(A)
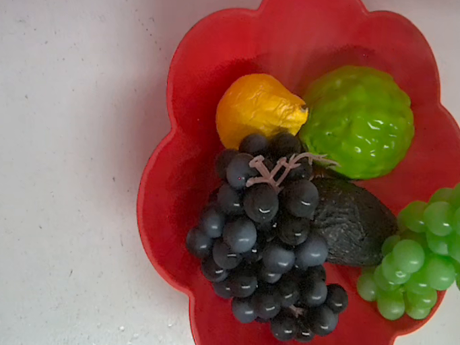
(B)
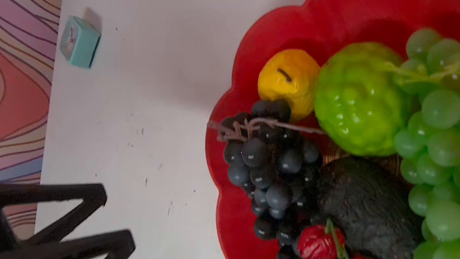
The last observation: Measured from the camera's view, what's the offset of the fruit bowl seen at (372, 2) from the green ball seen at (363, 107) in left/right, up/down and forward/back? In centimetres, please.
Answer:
Right 1.8 centimeters; up 7.2 centimeters; forward 3.7 centimeters.
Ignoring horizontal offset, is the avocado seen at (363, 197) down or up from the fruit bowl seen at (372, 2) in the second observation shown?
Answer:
Down.
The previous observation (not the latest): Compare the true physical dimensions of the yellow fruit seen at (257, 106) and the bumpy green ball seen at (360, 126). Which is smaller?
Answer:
The yellow fruit.
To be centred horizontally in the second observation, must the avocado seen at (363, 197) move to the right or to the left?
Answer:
Left.
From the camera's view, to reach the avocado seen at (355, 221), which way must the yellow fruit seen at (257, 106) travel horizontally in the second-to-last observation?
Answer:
Right.
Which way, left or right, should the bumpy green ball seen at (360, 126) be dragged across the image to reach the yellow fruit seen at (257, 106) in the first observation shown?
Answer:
Left.
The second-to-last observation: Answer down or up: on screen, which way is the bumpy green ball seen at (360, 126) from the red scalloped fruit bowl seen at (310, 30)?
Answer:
Down.
